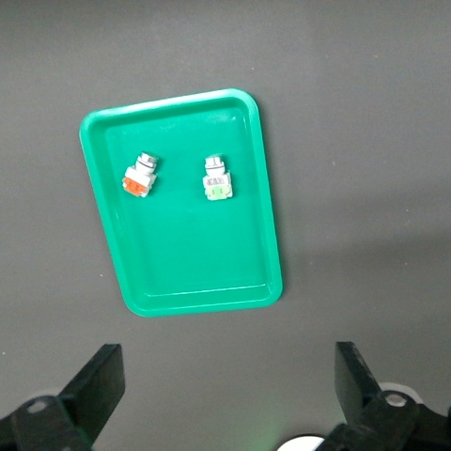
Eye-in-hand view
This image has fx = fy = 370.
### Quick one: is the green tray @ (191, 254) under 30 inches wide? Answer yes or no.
Yes

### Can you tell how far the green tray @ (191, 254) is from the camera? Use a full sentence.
In camera coordinates, the green tray @ (191, 254) has a depth of 23.4 inches.

